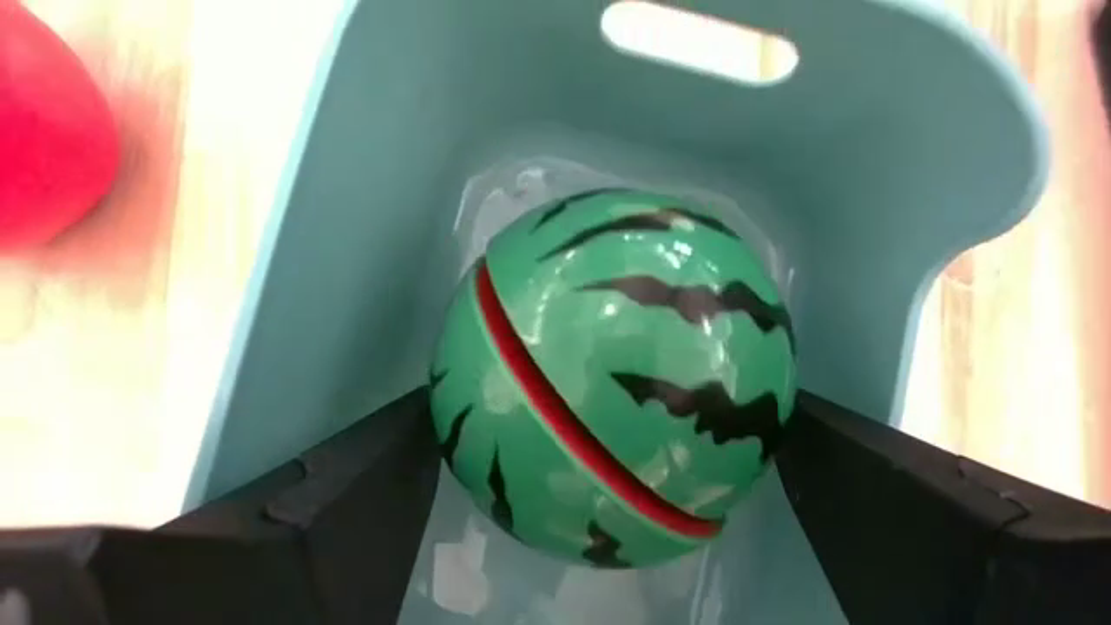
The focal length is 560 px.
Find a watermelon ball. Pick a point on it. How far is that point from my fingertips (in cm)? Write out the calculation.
Where the fingertips would meet: at (612, 416), depth ≈ 11.0 cm
Watermelon ball: at (611, 388), depth ≈ 7.5 cm
Forward = object depth - fingertip depth = 7.5 - 11.0 = -3.5 cm
Right of the fingertips ≈ -0.3 cm
Down from the fingertips ≈ -1.0 cm
Distance = √(forward² + right² + down²) = √((-3.5)² + (-0.3)² + (-1.0)²) = 3.7 cm
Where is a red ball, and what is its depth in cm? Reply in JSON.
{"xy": [59, 139], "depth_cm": 10.6}
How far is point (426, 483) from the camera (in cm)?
9.6
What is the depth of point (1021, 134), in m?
0.078
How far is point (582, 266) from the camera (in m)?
0.079
